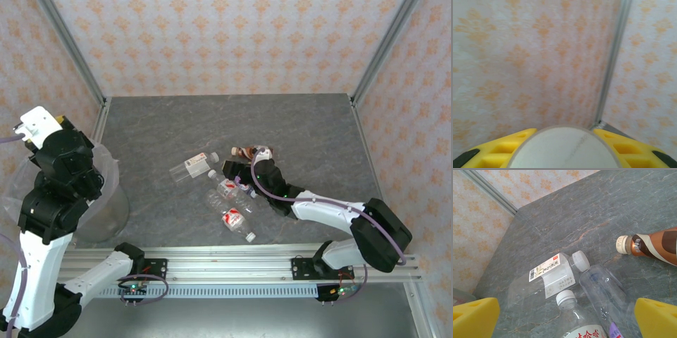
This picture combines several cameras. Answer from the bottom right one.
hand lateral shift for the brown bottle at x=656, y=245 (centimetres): right 12.2
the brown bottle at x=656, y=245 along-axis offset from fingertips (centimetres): 10.2
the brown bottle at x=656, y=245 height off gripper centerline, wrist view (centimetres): up 0.1
